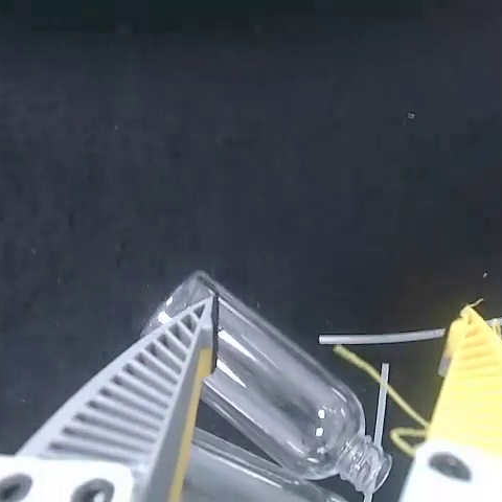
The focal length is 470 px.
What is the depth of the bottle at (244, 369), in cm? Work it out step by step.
Physical size: about 11.5 cm
Endpoints: (162, 303), (383, 481)
Apparent size = sqrt((383 - 162)^2 + (481 - 303)^2) = 284 px
Depth = focal length * physical size / apparent size = 470 * 11.5 / 284 = 19.0 cm
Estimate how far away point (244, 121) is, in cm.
26.2
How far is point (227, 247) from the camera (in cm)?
24.0
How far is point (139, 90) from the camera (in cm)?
26.7
